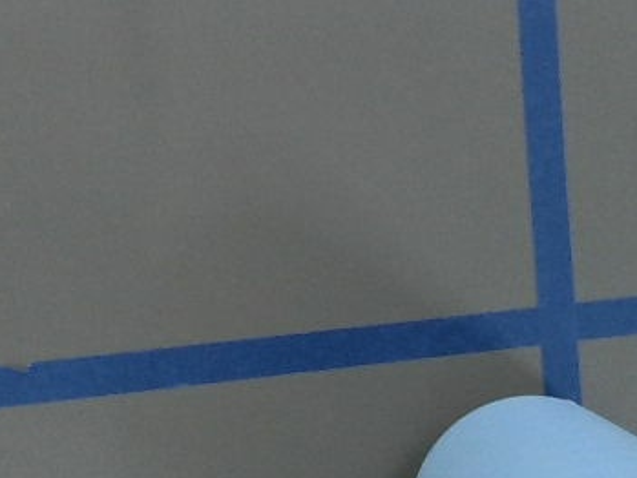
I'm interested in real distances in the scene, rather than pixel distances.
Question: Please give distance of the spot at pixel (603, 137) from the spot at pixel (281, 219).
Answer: about 85 millimeters

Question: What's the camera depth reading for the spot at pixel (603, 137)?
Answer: about 215 millimeters

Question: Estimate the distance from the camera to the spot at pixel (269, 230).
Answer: about 210 millimeters

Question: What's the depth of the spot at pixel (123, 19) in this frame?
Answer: about 203 millimeters

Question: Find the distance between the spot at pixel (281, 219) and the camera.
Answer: about 210 millimeters

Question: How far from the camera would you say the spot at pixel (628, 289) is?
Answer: about 219 millimeters

